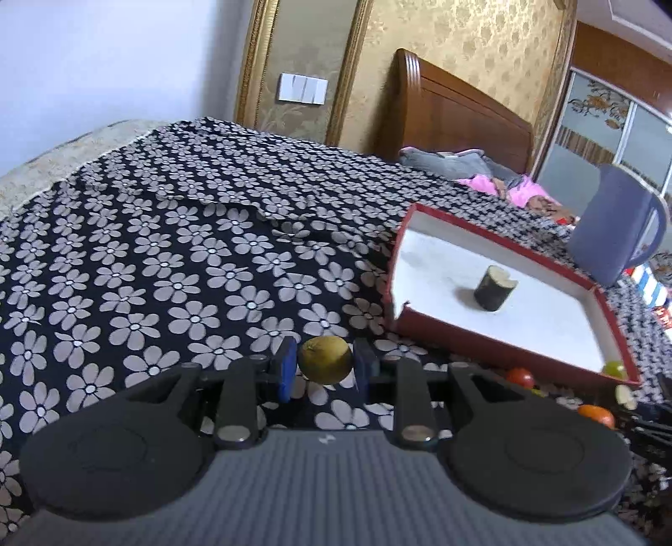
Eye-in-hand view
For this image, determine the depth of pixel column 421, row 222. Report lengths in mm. About 363 millimeters.
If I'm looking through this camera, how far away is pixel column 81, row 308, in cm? Estimated at 17.3 centimeters.
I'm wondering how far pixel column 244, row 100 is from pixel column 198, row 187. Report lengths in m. Estimated: 0.574 meters.
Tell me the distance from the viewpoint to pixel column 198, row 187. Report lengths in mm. It's about 363 millimeters away.
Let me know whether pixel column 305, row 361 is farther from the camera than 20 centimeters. no
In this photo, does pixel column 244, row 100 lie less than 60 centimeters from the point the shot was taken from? no
